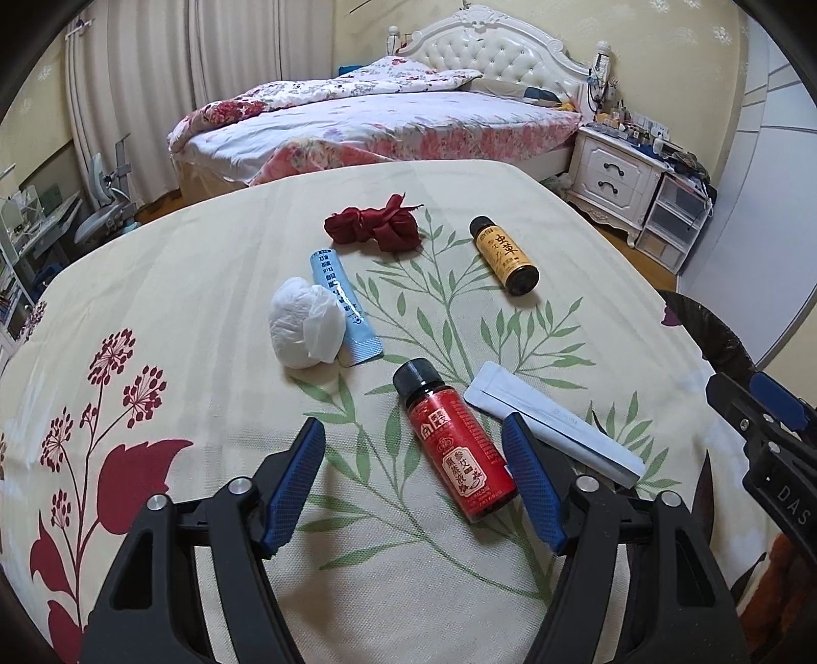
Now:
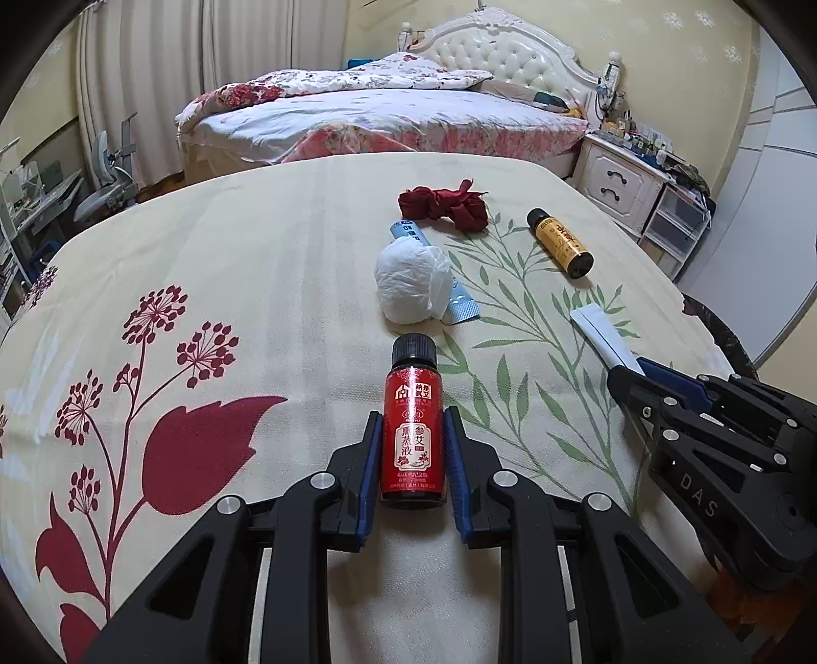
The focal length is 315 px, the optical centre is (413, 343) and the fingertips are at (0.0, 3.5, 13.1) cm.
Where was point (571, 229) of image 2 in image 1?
[521, 237]
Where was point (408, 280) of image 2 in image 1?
[289, 327]
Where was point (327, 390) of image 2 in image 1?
[224, 437]
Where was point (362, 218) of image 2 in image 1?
[292, 249]
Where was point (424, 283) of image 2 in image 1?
[303, 330]
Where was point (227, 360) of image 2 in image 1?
[156, 403]
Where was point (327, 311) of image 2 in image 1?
[237, 356]
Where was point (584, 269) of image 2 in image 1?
[527, 285]
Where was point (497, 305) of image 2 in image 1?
[407, 339]
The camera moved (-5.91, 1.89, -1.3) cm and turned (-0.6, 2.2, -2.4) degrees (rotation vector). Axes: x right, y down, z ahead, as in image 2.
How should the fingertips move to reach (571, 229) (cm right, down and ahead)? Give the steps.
Same point in image 1: (521, 237)
Lens distortion: too large to triangulate
Depth by eye: about 25.5 cm
Right of the camera: about 14.9 cm
Down from the camera: about -10.7 cm
From the fingertips = (right, down, depth) - fingertips = (14.9, -10.7, 25.5) - (0.0, 3.5, 13.1) = (14.9, -14.2, 12.4) cm
Between the fingers? no
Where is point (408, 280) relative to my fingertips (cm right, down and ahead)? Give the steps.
Same point in image 1: (289, 327)
Lens distortion: small
With the camera's turn undone = (289, 327) rotated by (0.6, -2.2, 2.4) degrees = (276, 318)
Shift in x = 276 - 408 = -132 px
Pixels from centre = 276 - 413 = -137 px
Depth = (focal length * move right - pixels from centre * move ahead) / shift = (315 * (-5.91) - (-137) * (-1.3)) / (-132) = (-1861.65 - 178.1) / (-132) = -2039.75 / (-132) = 15.5 cm
Right of the camera = (x - centre x) * depth / focal length = (408 - 413) * 15.5 / 315 = -0.2 cm
Down from the camera = (y - centre y) * depth / focal length = (280 - 343) * 15.5 / 315 = -3.1 cm
From the fingertips = (right, down, depth) - fingertips = (-0.2, -3.1, 15.5) - (0.0, 3.5, 13.1) = (-0.2, -6.6, 2.4) cm
Between the fingers? no
